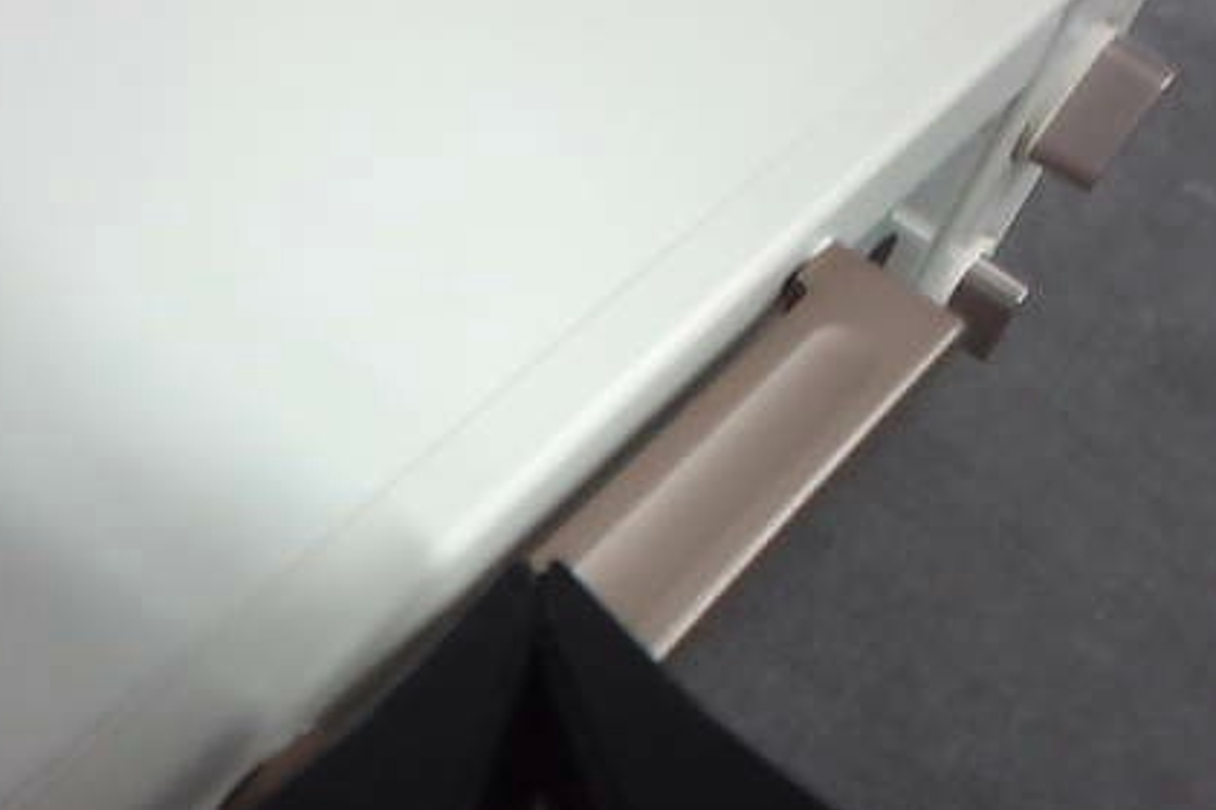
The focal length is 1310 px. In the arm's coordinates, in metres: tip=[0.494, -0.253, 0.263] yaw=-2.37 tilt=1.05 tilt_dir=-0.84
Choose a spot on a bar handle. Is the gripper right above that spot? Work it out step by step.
Bar handle: pixel (745, 461)
Spot straight below the gripper: (527, 801)
Error right in the picture ≈ 0.033 m
Error up in the picture ≈ 0.056 m
Picture right, in the arm's axes = (cos(yaw), sin(yaw)) = (cos(-2.37), sin(-2.37)) = (-0.717, -0.697)
Picture up, in the arm's axes = (-sin(yaw), cos(yaw)) = (0.697, -0.717)
Move = error right × picture right + error up × picture up = 0.033 × (-0.717, -0.697) + 0.056 × (0.697, -0.717) = (0.015, -0.063) m
Goal = tip + move = (0.494, -0.253) + (0.015, -0.063) = (0.509, -0.316) m
Distance to move = √(0.015² + (-0.063)²) = 0.065 m
Lined up (within 0.02 m)? 0.065 ≥ 0.02, so no
